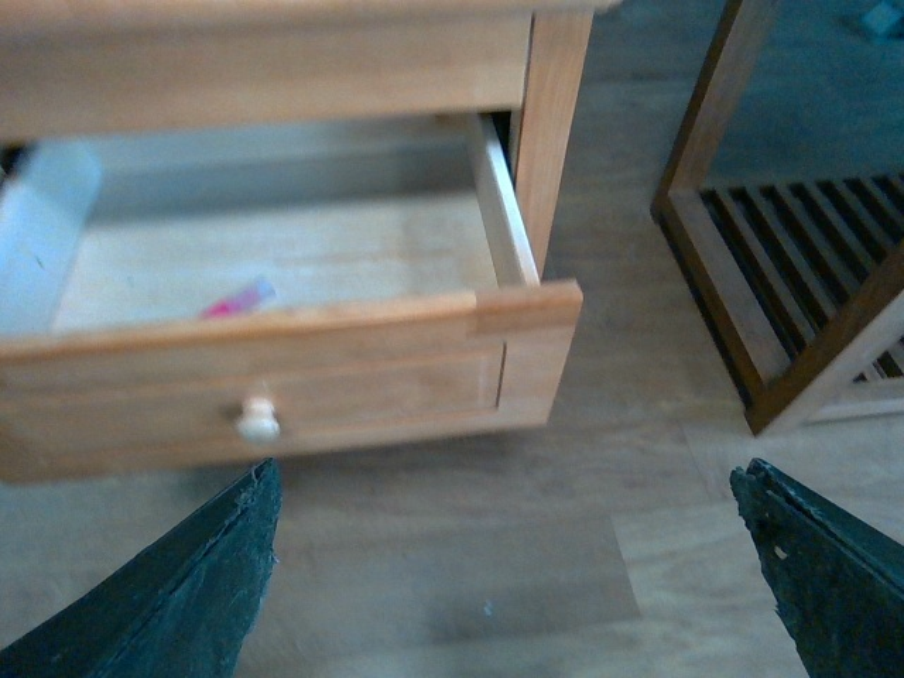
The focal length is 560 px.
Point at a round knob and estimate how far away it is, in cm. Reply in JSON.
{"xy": [259, 427], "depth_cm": 33.7}
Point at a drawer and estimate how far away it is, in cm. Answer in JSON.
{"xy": [410, 325], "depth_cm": 30.0}
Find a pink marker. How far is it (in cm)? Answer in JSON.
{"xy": [249, 297], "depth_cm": 39.1}
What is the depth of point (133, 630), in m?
0.062
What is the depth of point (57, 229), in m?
0.401
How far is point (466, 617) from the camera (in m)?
0.550
